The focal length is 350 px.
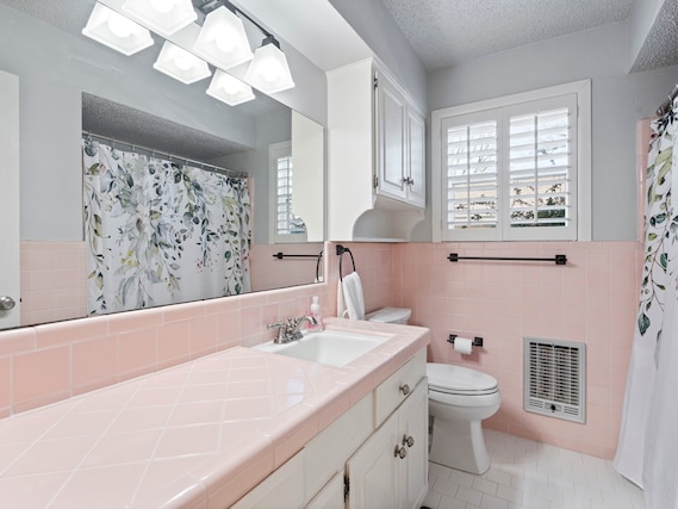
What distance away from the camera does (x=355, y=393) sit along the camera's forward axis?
0.91 meters

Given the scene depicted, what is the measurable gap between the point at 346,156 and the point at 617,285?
1.69 m

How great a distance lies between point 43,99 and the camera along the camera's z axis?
0.77 metres

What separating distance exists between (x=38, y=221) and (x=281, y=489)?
78 centimetres

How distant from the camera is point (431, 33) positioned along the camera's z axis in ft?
6.85

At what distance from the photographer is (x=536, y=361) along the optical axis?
222 cm

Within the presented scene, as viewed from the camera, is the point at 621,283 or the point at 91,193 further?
the point at 621,283

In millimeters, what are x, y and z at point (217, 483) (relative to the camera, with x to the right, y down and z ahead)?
(-183, 344, 517)

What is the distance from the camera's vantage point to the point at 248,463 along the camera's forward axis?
1.87ft

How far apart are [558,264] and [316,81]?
1749mm

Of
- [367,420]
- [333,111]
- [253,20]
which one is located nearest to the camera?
[367,420]

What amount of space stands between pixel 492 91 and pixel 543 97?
31 centimetres

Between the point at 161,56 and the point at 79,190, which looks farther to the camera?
the point at 161,56

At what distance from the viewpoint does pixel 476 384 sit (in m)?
1.93

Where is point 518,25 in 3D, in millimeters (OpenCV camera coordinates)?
(1024, -1307, 2032)

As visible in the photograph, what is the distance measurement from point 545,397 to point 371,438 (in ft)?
5.52

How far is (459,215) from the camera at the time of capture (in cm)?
242

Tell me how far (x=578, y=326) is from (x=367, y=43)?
77.5 inches

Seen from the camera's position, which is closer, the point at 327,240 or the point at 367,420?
the point at 367,420

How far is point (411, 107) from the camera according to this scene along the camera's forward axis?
221cm

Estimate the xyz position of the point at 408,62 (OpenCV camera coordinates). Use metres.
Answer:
(0.42, -1.18, 2.16)

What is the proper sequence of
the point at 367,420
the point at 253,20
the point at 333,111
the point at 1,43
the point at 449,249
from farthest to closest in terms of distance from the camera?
1. the point at 449,249
2. the point at 333,111
3. the point at 253,20
4. the point at 367,420
5. the point at 1,43

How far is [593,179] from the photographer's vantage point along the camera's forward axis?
207cm
